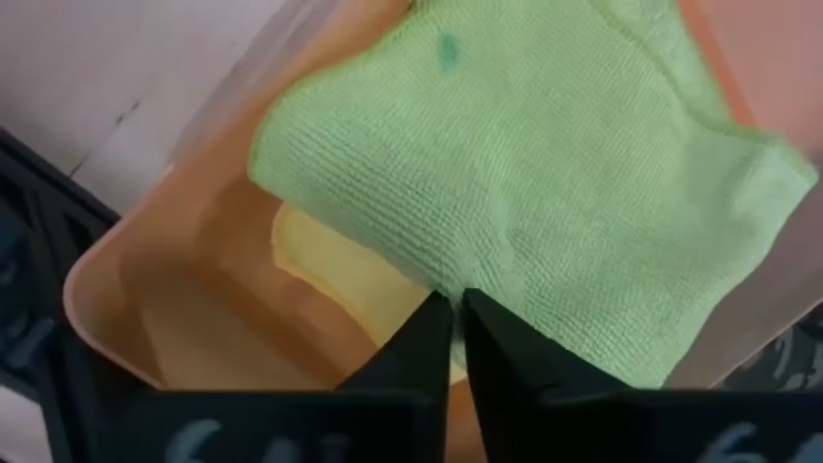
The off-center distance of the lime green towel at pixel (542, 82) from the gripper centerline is 1.3 inches right.
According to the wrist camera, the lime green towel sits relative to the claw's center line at 2.2 inches up.
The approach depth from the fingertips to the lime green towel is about 2.3 inches.
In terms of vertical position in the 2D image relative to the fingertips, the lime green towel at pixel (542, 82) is further up.
